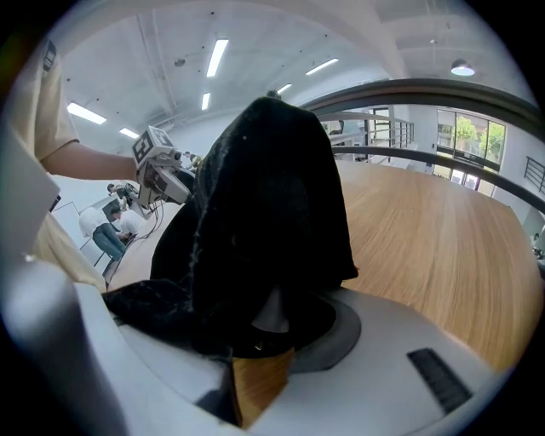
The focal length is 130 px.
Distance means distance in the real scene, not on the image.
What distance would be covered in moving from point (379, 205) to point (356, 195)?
0.163 ft

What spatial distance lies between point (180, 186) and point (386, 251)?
32.1 centimetres

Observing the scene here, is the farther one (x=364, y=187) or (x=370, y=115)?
(x=370, y=115)

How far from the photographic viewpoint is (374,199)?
0.188 m

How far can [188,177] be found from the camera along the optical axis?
265 millimetres

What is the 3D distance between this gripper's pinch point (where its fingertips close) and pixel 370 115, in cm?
217.1

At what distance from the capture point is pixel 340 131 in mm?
2386

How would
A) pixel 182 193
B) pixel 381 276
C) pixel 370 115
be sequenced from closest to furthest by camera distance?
pixel 381 276 < pixel 182 193 < pixel 370 115

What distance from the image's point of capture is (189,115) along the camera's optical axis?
3.957 meters

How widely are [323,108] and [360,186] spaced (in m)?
0.456

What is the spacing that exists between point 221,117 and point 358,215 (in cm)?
677.2

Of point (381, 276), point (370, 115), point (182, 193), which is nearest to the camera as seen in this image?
point (381, 276)

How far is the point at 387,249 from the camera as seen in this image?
110 millimetres

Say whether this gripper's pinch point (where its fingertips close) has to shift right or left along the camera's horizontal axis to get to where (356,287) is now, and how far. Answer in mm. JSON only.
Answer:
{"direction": "right", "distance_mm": 82}

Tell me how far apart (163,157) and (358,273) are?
0.370 meters

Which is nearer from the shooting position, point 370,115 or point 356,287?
point 356,287

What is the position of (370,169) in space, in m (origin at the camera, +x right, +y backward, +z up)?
(0.272, -0.297, 0.123)

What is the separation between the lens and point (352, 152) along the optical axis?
481 mm

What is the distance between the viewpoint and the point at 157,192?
0.225 meters

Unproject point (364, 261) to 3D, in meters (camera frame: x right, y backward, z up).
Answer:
(0.093, -0.110, -0.049)

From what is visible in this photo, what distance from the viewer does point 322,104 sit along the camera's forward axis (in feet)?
1.419

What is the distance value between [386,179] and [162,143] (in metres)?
0.498

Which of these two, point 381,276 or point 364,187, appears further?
point 364,187

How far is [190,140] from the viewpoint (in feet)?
14.033

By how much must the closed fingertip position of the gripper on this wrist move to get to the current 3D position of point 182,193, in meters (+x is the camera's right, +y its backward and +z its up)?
(-0.158, -0.101, 0.091)

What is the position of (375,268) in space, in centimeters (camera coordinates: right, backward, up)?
(10.1, -10.0, -5.3)
